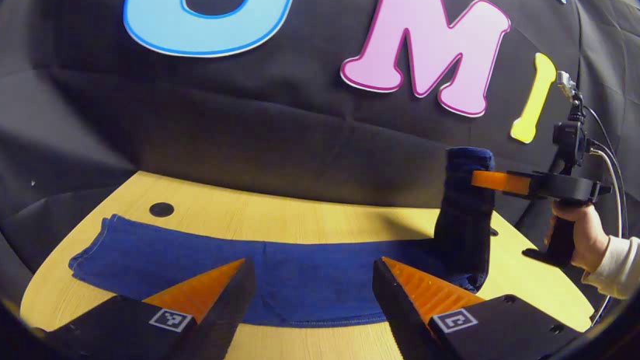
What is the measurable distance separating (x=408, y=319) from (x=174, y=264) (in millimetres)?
365

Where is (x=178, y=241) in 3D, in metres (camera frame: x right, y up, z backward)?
(-0.242, -0.128, -0.370)

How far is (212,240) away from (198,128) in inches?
9.37

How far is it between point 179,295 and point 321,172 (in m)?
0.460

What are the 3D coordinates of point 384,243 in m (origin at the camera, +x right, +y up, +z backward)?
(0.140, -0.160, -0.514)

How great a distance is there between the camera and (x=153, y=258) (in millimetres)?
316

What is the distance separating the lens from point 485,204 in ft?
1.115

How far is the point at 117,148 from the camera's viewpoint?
0.428 metres

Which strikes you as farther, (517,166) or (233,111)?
(517,166)

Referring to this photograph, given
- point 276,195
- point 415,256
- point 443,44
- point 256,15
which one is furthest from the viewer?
point 276,195

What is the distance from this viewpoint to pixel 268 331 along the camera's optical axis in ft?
0.902

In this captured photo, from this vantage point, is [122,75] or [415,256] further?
[415,256]

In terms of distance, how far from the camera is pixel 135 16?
233 mm

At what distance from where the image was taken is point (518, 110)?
493mm

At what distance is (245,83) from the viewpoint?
14.58 inches

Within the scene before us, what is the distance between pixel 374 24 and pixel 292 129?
26.7cm

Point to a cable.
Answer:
(614, 180)

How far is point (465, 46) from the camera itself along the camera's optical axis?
1.231 feet
